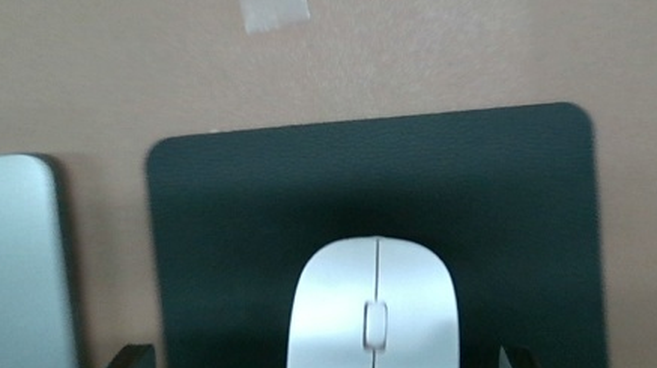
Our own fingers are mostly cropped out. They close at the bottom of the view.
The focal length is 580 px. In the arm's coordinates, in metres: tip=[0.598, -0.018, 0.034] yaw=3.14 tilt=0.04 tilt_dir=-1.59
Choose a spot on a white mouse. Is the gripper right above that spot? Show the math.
White mouse: at (375, 367)
Where the gripper would land: (335, 320)
Offset right in the image ≈ 0.013 m
Offset up in the image ≈ -0.014 m
Image right, in the arm's axes = (cos(yaw), sin(yaw)) = (cos(3.14), sin(3.14)) = (-1.000, 0.002)
Image up, in the arm's axes = (-sin(yaw), cos(yaw)) = (-0.002, -1.000)
Move = offset right × image right + offset up × image up = 0.013 × (-1.000, 0.002) + (-0.014) × (-0.002, -1.000) = (-0.013, 0.014) m
Target = tip + move = (0.598, -0.018) + (-0.013, 0.014) = (0.585, -0.004) m
Distance to move = √((-0.013)² + 0.014²) = 0.019 m
Lined up (within 0.02 m)? 0.019 < 0.02, so yes
